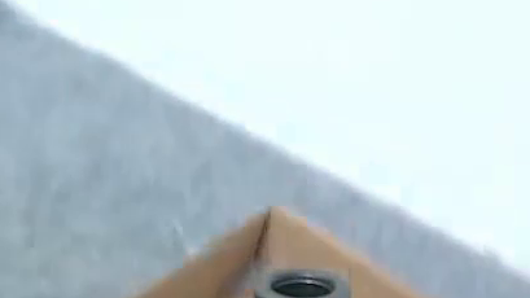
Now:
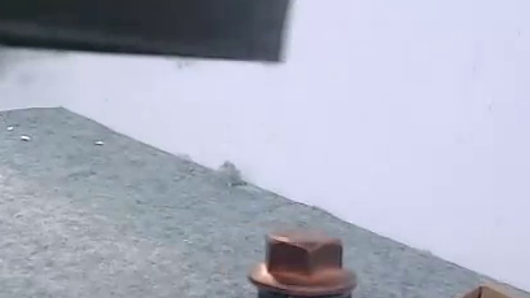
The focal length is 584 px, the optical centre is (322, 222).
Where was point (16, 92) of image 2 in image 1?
out of view
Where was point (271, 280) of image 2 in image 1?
moved
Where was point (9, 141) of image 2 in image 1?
out of view
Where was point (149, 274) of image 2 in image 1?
out of view
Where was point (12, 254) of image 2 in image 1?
out of view
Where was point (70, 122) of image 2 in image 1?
out of view
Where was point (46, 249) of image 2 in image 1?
out of view
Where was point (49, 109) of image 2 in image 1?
out of view
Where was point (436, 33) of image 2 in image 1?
out of view
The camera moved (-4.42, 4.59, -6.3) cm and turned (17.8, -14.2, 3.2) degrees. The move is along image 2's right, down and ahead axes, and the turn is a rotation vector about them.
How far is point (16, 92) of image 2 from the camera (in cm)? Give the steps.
In image 1: out of view, so can't triangulate
Depth by eye ~ 70.9 cm
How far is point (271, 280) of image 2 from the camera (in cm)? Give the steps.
In image 1: it moved, so can't triangulate
Depth by eye ~ 11.1 cm
